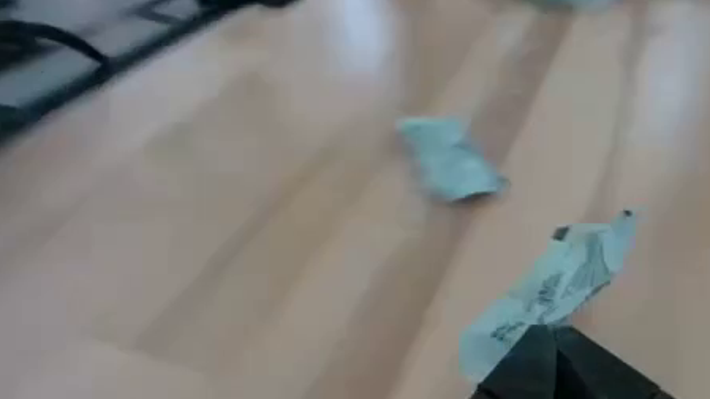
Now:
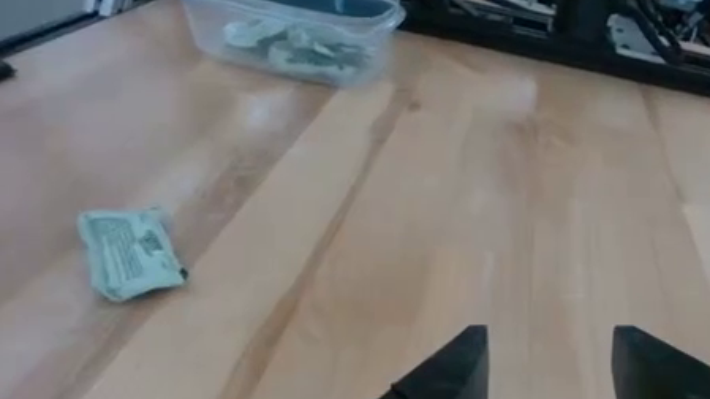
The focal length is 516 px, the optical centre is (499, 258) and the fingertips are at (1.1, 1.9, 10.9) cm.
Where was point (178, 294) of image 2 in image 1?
[496, 199]
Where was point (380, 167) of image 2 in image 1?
[639, 94]
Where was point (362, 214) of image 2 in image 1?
[636, 142]
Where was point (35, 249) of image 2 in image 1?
[369, 150]
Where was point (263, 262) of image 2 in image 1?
[560, 176]
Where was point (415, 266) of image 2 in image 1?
[704, 196]
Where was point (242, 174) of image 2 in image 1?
[514, 93]
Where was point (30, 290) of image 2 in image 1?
[377, 186]
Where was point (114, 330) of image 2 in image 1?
[449, 229]
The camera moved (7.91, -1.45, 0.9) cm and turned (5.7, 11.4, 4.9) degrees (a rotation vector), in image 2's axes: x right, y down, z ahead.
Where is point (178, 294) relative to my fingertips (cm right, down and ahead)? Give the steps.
Same point in image 1: (496, 199)
Lens distortion: small
With the camera's turn undone = (496, 199) rotated by (-5.7, -11.4, -4.9) degrees = (389, 255)
Shift in x = 389 − 178 = 211 px
Pixels from centre = 389 − 499 = -110 px
Depth = (focal length × move right − pixels from centre × move ahead) / shift = (516 × 7.91 − (-110) × 0.9) / 211 = (4081.56 − (-99)) / 211 = 4180.56 / 211 = 19.8 cm
Right of the camera = (x − centre x) × depth / focal length = (178 − 499) × 19.8 / 516 = -12.3 cm
Down from the camera = (y − centre y) × depth / focal length = (294 − 258) × 19.8 / 516 = 1.4 cm
From the fingertips = (right, down, depth) − fingertips = (-12.3, 1.4, 19.8) − (1.1, 1.9, 10.9) = (-13.4, -0.5, 8.9) cm
If I closed now, would that point be between the fingertips? no
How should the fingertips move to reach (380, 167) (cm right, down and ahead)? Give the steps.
Same point in image 1: (639, 94)
Lens distortion: small
With the camera's turn undone = (639, 94) rotated by (-5.7, -11.4, -4.9) degrees = (520, 147)
Shift in x = 520 − 380 = 140 px
Pixels from centre = 520 − 499 = 21 px
Depth = (focal length × move right − pixels from centre × move ahead) / shift = (516 × 7.91 − 21 × 0.9) / 140 = (4081.56 − 18.9) / 140 = 4062.66 / 140 = 29.0 cm
Right of the camera = (x − centre x) × depth / focal length = (380 − 499) × 29.0 / 516 = -6.7 cm
Down from the camera = (y − centre y) × depth / focal length = (167 − 258) × 29.0 / 516 = -5.1 cm
From the fingertips = (right, down, depth) − fingertips = (-6.7, -5.1, 29.0) − (1.1, 1.9, 10.9) = (-7.8, -7.0, 18.1) cm
If I closed now, would that point be between the fingertips? no
